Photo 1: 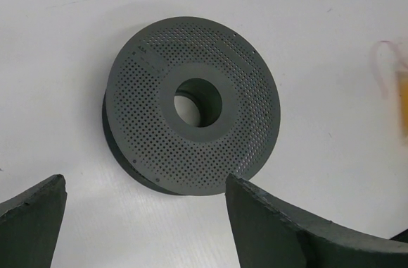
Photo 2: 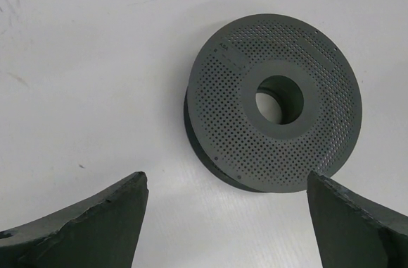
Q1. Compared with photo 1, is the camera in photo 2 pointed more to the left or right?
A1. Left.

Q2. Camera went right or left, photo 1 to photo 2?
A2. Left.

